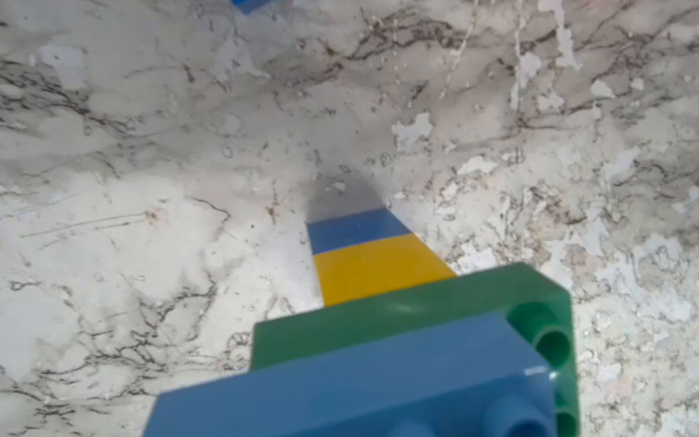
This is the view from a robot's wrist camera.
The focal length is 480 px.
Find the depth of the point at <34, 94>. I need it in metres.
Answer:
0.172 metres.
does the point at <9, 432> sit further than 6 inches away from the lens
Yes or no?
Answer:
Yes.
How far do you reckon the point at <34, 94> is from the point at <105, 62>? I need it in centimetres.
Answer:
2.8 centimetres.
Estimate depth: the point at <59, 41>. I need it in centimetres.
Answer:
16.8 centimetres.
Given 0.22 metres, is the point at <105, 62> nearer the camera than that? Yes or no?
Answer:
Yes.
